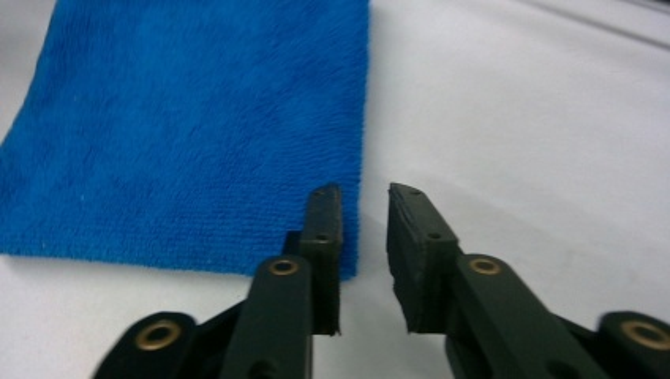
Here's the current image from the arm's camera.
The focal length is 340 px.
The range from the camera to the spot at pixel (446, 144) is 14.0 cm.
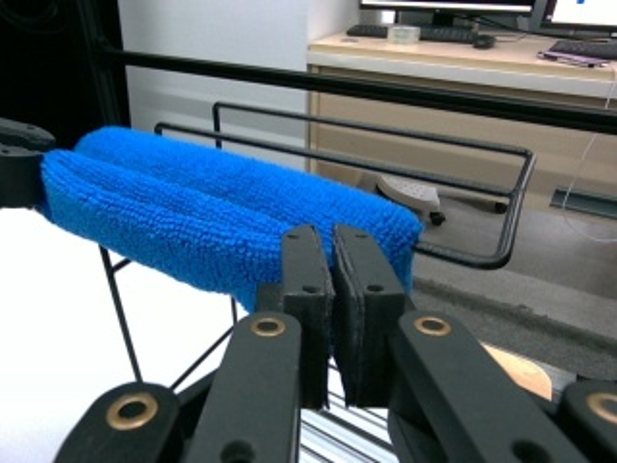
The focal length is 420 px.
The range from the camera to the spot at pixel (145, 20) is 160.7 cm.
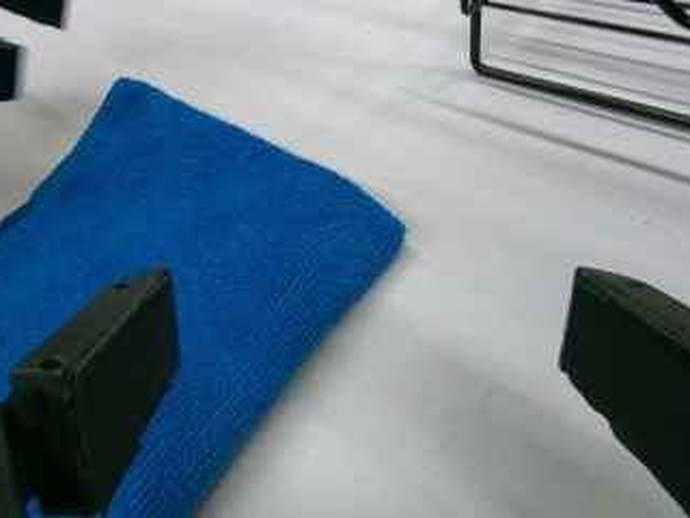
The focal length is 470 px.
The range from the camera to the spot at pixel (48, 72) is 29.6 cm.
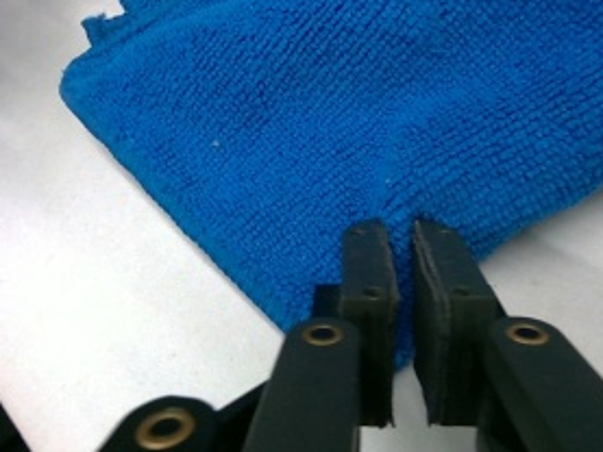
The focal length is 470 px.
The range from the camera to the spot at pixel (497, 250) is 9.2 cm.
